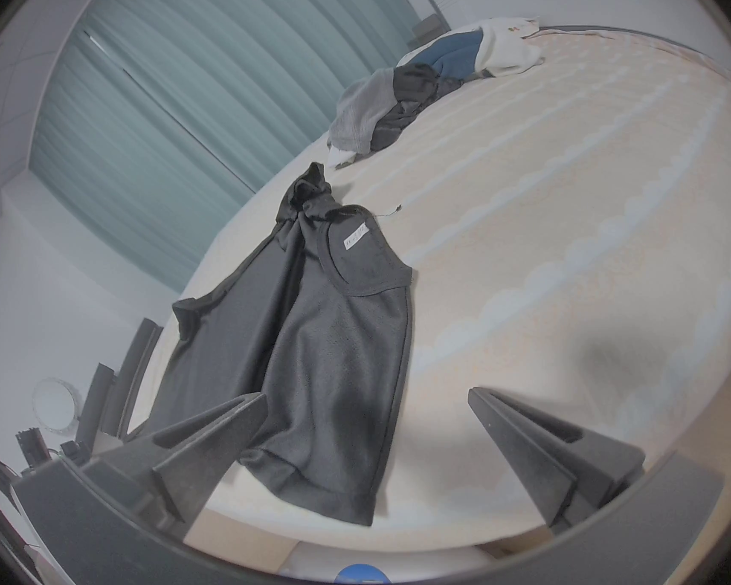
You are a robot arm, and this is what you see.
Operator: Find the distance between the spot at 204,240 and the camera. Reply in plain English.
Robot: About 170.0 centimetres from the camera.
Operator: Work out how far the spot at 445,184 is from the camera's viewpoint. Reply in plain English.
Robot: Maybe 19.1 centimetres.
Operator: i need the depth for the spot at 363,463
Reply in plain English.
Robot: 9.5 centimetres from the camera.
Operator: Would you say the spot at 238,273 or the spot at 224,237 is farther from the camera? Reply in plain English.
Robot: The farther one is the spot at 224,237.
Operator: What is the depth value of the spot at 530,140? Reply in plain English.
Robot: Close to 15.2 centimetres.
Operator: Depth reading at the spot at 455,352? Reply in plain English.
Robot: Maybe 11.0 centimetres.
